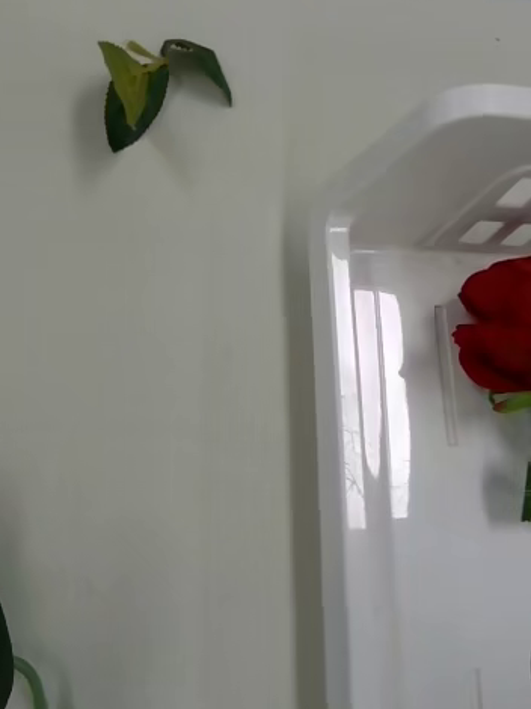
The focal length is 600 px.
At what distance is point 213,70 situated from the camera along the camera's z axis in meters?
0.32

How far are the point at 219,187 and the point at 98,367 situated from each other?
11.7cm

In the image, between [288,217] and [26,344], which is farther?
[288,217]

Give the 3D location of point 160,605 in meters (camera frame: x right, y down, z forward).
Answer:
(-0.047, 0.113, 0.273)

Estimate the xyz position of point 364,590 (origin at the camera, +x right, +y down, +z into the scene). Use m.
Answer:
(0.041, 0.097, 0.251)

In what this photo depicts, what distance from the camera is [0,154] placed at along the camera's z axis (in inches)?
11.92

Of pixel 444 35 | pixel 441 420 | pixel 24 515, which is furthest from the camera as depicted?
pixel 444 35

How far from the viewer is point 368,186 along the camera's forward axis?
264mm

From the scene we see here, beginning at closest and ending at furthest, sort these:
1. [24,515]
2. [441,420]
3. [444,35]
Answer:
[24,515]
[441,420]
[444,35]

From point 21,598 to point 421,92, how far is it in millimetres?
350

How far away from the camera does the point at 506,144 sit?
0.24 m

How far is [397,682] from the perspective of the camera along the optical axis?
0.28 m

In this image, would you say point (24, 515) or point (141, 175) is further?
point (141, 175)

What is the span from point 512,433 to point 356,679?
0.14 metres

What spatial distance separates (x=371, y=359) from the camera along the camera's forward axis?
0.31 metres

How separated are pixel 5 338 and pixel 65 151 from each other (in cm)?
10.6

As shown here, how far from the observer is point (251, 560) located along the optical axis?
0.932 feet

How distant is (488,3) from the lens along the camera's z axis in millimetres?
384

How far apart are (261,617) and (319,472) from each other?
7.3 centimetres

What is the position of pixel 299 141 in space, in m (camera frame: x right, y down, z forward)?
(0.020, -0.123, 0.336)

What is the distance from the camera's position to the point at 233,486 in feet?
0.95

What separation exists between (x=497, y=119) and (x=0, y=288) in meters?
0.24

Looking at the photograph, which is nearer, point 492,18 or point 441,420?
point 441,420
